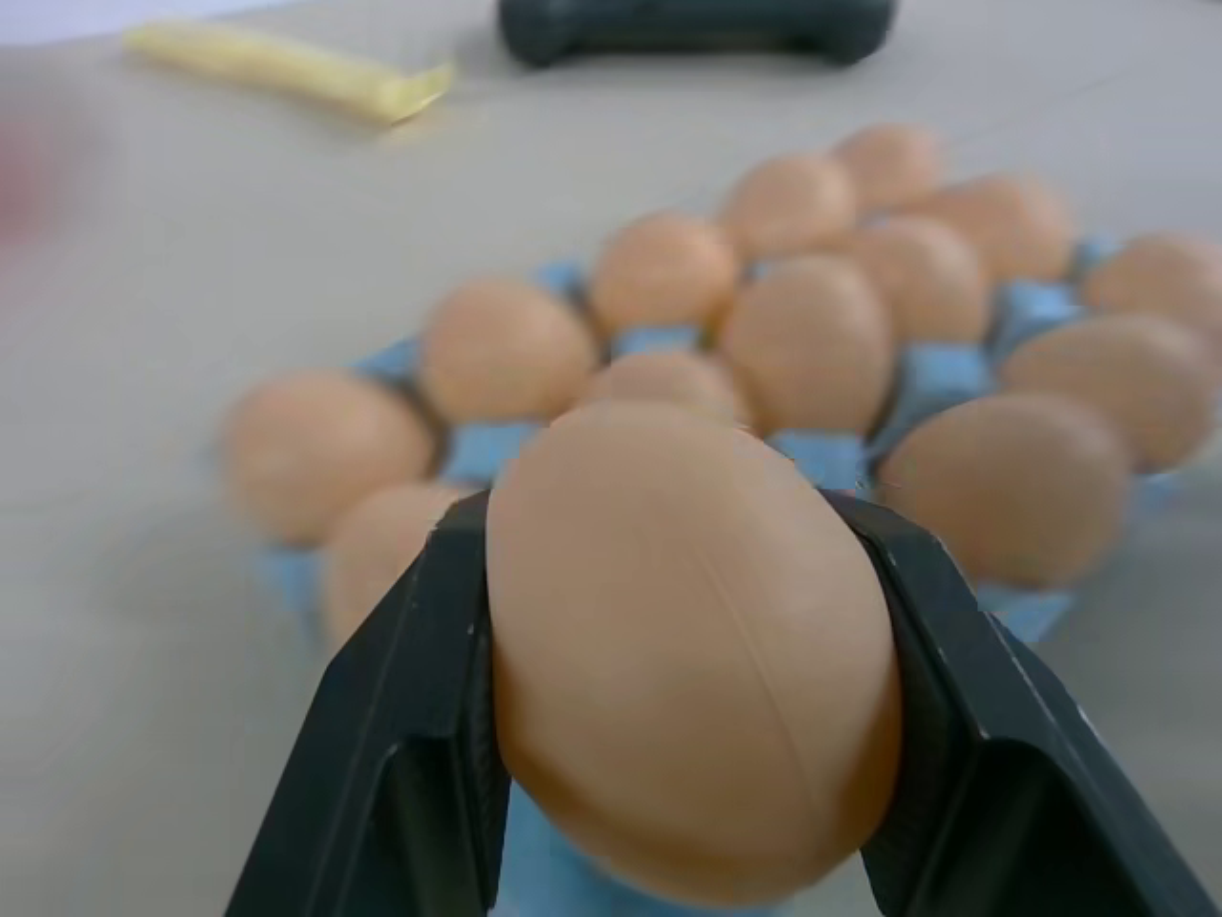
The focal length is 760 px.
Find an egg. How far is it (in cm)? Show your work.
Location: (697, 673)
Edge pixels: (493, 666), (891, 640)
Size in the image = sqrt((891 - 493)^2 + (666 - 640)^2) = 399 px
Physical size ≈ 3.5 cm
Depth = focal length * physical size / size in the image = 760 * 3.5 / 399 = 6.7 cm
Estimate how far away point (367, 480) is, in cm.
15.5
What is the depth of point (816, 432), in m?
0.166
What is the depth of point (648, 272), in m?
0.193
